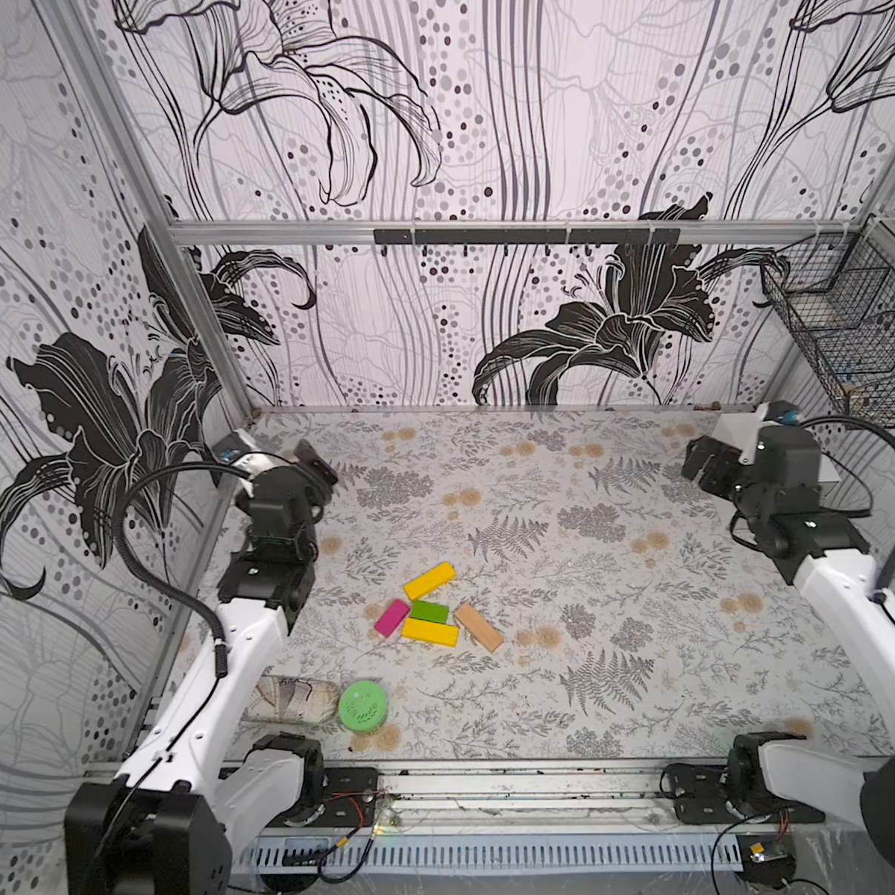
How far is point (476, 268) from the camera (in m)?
1.02
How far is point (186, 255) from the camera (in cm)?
97.0
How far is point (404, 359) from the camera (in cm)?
117.6
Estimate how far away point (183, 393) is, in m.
1.03
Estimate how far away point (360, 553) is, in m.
1.01
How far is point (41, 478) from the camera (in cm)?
69.5
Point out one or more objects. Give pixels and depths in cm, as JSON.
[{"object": "black wire basket", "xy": [879, 330], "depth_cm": 90.8}, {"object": "green round lid", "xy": [362, 705], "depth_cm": 79.1}]
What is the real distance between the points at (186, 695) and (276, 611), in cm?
10.5
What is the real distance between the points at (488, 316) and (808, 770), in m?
0.88
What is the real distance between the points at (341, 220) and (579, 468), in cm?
64.8
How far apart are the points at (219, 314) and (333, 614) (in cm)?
63.0
